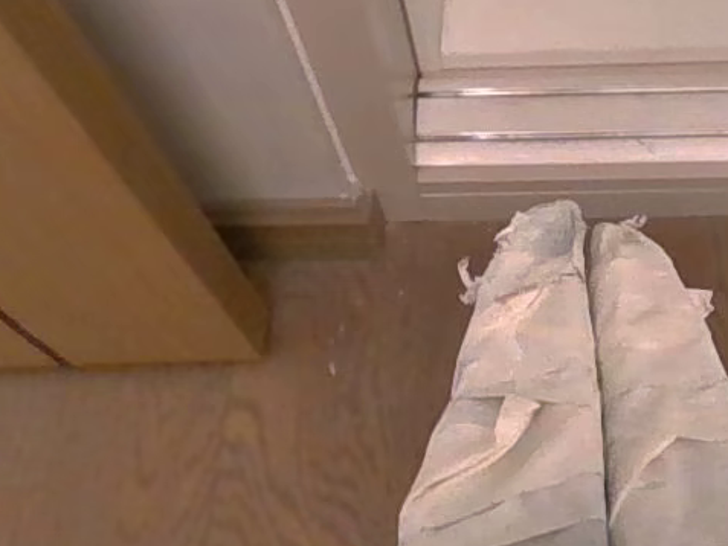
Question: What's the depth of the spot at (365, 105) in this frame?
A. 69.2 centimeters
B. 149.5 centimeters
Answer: A.

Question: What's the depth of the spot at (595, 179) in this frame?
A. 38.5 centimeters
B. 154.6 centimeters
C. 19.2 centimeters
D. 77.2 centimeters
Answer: D.

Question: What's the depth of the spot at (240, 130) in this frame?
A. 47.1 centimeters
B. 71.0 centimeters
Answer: B.

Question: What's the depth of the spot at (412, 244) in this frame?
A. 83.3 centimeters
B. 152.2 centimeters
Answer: A.

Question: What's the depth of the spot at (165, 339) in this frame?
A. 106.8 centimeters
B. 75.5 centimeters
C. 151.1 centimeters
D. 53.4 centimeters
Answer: B.

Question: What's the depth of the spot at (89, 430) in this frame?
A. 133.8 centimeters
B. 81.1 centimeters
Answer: B.

